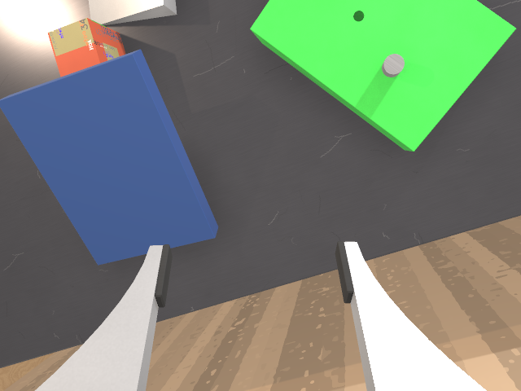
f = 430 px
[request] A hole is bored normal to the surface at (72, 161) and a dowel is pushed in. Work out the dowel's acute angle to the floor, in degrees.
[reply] About 68°
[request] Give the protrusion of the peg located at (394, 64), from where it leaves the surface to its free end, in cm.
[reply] About 1.6 cm
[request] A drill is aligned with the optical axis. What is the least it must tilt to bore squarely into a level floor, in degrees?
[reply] About 13°
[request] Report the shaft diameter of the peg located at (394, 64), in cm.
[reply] About 1.5 cm
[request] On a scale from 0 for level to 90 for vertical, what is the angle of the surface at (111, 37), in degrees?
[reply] About 90°
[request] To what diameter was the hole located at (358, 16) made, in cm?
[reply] About 0.8 cm
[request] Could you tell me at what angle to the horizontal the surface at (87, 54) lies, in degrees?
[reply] About 0°
